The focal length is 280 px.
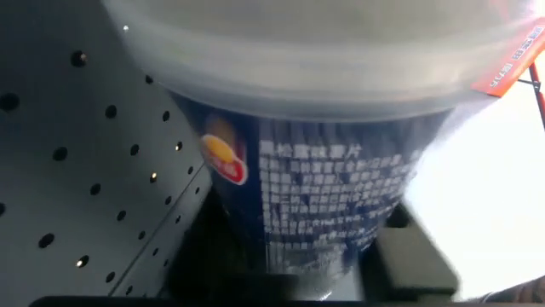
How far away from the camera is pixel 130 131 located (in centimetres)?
11.8

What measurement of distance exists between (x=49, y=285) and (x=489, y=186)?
0.347m

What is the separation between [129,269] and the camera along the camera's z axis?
0.148 meters

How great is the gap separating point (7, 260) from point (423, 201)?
0.282 m

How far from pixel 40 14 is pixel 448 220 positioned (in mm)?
295

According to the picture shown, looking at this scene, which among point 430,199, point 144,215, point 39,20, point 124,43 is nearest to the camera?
point 39,20

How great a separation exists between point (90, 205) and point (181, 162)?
0.191ft

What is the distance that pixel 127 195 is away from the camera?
0.423ft

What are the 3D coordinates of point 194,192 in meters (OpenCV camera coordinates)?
(-0.053, 0.024, 0.188)

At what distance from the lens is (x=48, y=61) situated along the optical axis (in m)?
0.080

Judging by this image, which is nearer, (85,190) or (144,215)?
(85,190)

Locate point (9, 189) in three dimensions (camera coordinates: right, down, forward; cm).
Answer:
(-7.8, 1.0, 8.1)

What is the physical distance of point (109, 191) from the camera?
11.8 cm

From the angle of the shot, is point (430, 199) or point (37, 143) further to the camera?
point (430, 199)

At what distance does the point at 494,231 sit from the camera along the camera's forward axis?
0.243 m

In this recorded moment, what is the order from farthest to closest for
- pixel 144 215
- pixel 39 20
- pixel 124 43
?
pixel 144 215 > pixel 124 43 > pixel 39 20

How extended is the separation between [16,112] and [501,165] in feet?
1.262

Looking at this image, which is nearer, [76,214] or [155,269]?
[76,214]

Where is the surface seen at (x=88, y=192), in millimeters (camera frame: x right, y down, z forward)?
(-72, 14, 108)

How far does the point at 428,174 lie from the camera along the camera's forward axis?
27.8 centimetres

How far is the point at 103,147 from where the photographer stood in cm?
10.8

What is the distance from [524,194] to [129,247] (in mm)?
347

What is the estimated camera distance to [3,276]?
88 millimetres
